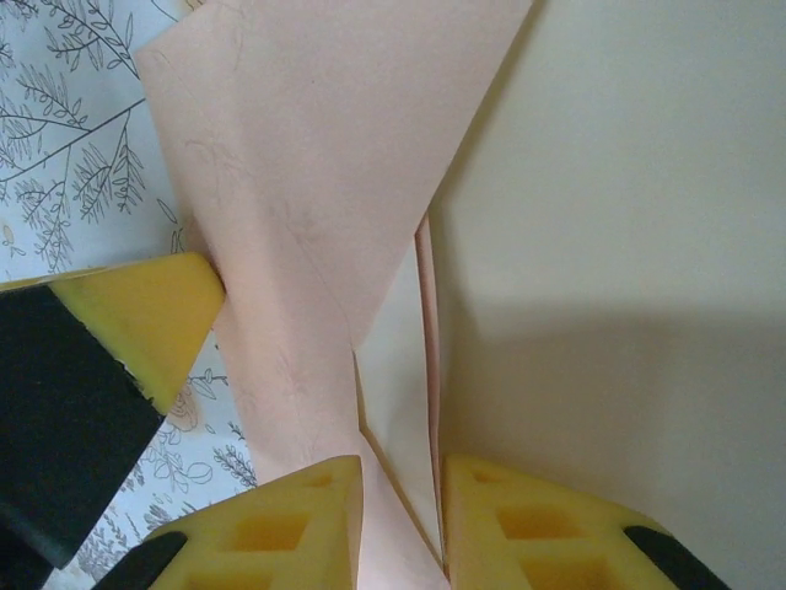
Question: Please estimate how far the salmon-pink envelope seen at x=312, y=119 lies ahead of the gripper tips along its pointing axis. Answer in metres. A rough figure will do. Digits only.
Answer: 0.03

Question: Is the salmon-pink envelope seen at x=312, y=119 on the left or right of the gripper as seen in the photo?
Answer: left

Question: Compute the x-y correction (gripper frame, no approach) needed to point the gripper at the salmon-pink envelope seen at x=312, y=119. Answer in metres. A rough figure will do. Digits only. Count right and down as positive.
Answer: [-0.02, -0.06]

